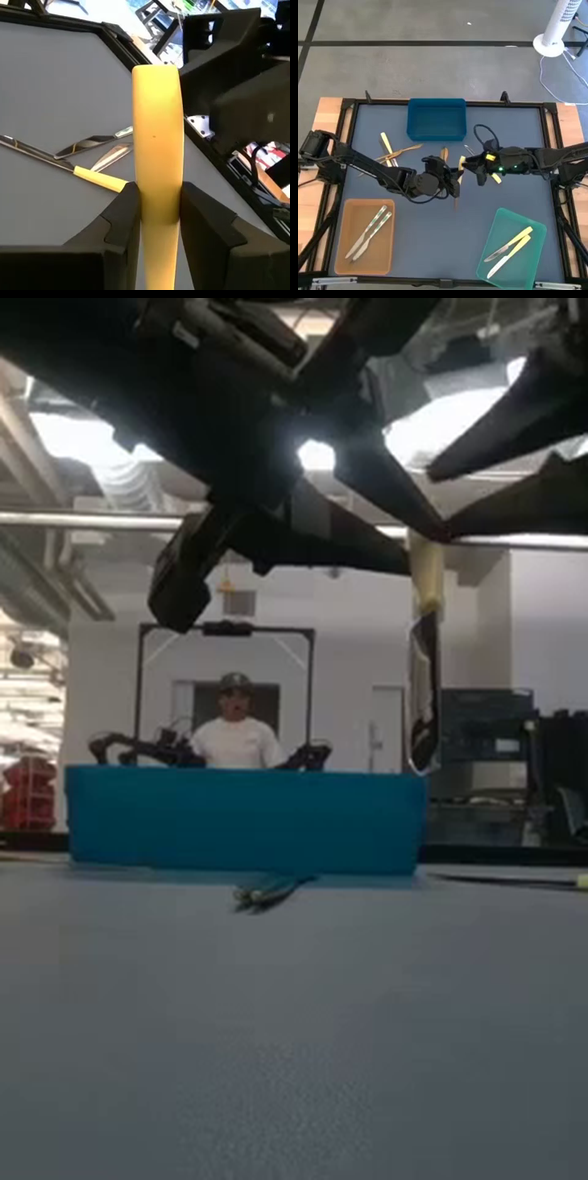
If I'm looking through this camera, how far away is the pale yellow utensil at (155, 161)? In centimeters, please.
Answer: 9.8 centimetres
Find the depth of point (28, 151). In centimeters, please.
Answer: 27.7 centimetres
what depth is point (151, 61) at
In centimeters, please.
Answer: 61.0 centimetres
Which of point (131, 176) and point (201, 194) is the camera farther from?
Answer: Point (131, 176)
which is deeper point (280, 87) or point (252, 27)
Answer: Point (252, 27)
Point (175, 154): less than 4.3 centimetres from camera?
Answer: No
